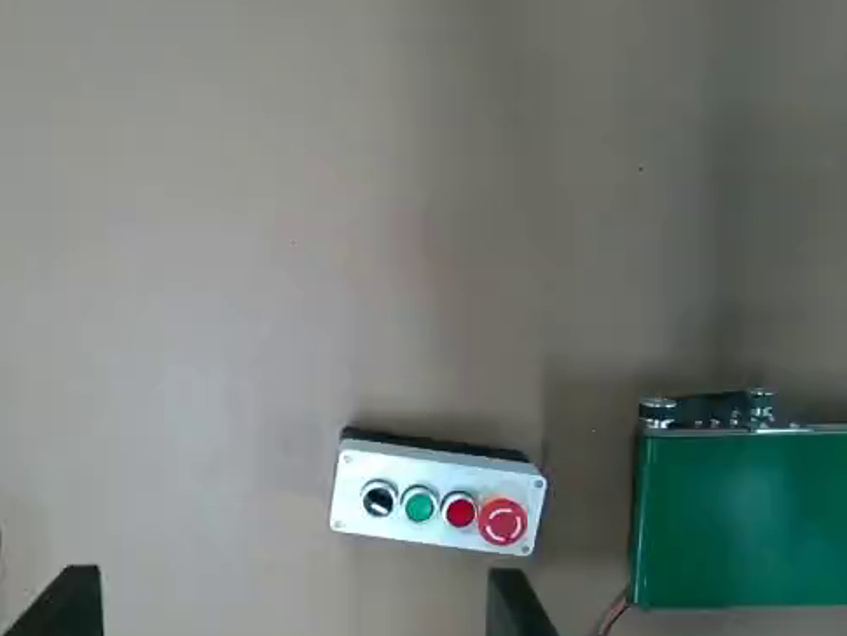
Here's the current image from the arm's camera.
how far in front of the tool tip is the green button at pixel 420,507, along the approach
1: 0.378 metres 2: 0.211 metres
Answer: 1
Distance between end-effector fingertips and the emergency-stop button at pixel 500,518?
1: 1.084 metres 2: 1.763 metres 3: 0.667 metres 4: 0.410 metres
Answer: 4
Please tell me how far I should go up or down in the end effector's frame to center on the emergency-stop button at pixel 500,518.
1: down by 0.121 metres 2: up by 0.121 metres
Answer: 1
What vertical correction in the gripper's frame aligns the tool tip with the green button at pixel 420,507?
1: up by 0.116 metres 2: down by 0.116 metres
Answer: 2
